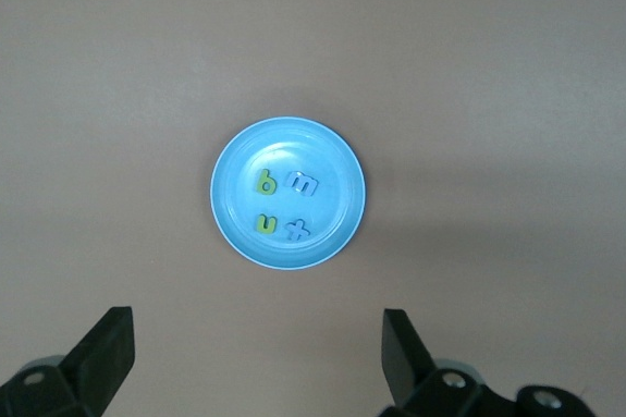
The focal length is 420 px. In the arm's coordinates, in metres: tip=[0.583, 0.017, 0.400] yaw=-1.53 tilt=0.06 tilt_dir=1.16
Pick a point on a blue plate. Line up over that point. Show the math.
Blue plate: at (286, 182)
Going straight down, the gripper lands at: (293, 201)
Error right in the picture ≈ -0.008 m
Error up in the picture ≈ 0.025 m
Picture right, in the arm's axes = (cos(yaw), sin(yaw)) = (cos(-1.53), sin(-1.53)) = (0.041, -0.999)
Picture up, in the arm's axes = (-sin(yaw), cos(yaw)) = (0.999, 0.041)
Move = error right × picture right + error up × picture up = -0.008 × (0.041, -0.999) + 0.025 × (0.999, 0.041) = (0.025, 0.009) m
New position = tip + move = (0.583, 0.017) + (0.025, 0.009) = (0.608, 0.026) m
Length of the move = √(0.025² + 0.009²) = 0.027 m
Lined up before moving (within 0.02 m)? 0.027 ≥ 0.02, so no
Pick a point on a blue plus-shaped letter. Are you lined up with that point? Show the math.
Blue plus-shaped letter: at (298, 233)
Going straight down, the gripper lands at: (293, 201)
Error right in the picture ≈ 0.006 m
Error up in the picture ≈ -0.044 m
Picture right, in the arm's axes = (cos(yaw), sin(yaw)) = (cos(-1.53), sin(-1.53)) = (0.041, -0.999)
Picture up, in the arm's axes = (-sin(yaw), cos(yaw)) = (0.999, 0.041)
Move = error right × picture right + error up × picture up = 0.006 × (0.041, -0.999) + (-0.044) × (0.999, 0.041) = (-0.044, -0.008) m
New position = tip + move = (0.583, 0.017) + (-0.044, -0.008) = (0.539, 0.009) m
Length of the move = √((-0.044)² + (-0.008)²) = 0.045 m
Lined up (within 0.02 m)? 0.045 ≥ 0.02, so no
